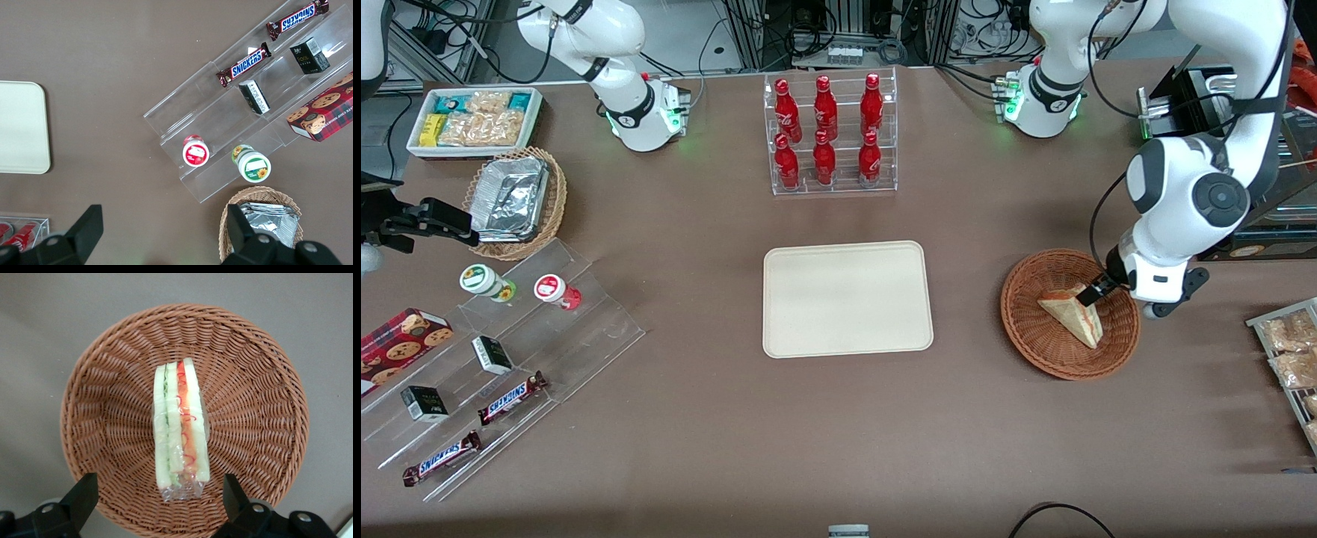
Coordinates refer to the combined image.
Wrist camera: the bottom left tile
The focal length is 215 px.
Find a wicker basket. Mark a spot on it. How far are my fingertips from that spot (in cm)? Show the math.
Where the fingertips would meet: at (162, 477), depth ~ 16.3 cm
Wicker basket: at (248, 411), depth ~ 28.5 cm
Ahead = object depth - fingertip depth = 28.5 - 16.3 = 12.2 cm
Right of the fingertips ~ 10.6 cm
Down from the fingertips ~ -4.8 cm
Distance = sqrt(ahead**2 + right**2 + down**2) = sqrt(12.2**2 + 10.6**2 + (-4.8)**2) = 16.9 cm
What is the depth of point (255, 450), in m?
0.294
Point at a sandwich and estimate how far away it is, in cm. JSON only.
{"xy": [179, 428], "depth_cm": 19.6}
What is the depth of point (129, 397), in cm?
28.8
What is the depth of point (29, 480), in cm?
32.5
